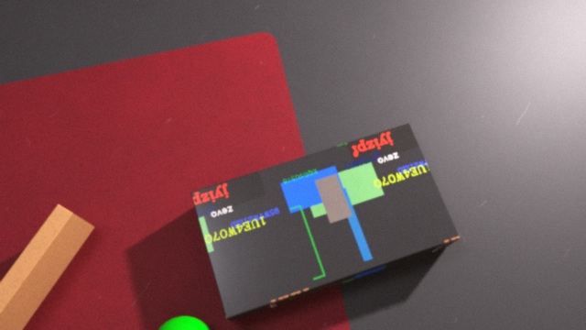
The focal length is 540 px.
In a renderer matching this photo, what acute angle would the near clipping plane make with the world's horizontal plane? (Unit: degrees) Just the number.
19
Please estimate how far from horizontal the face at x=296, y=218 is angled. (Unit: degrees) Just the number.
0
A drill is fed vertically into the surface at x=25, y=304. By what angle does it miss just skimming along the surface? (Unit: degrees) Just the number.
0
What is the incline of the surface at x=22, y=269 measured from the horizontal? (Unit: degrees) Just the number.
0
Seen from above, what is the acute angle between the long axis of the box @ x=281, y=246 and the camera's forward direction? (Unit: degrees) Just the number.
71
